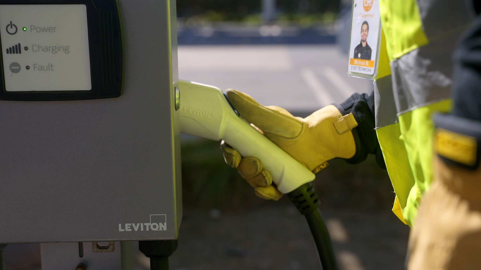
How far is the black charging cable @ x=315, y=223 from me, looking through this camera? Looks like 872 millimetres.
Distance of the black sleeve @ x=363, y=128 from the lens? It's roughly 861 millimetres from the lens.
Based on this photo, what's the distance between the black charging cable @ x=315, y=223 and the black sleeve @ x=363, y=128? I'd say 145 millimetres.
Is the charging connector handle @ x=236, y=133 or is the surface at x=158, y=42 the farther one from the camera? The charging connector handle @ x=236, y=133, it's more distant.
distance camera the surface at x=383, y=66 About 721 millimetres.
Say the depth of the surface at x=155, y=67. That's 716 millimetres.
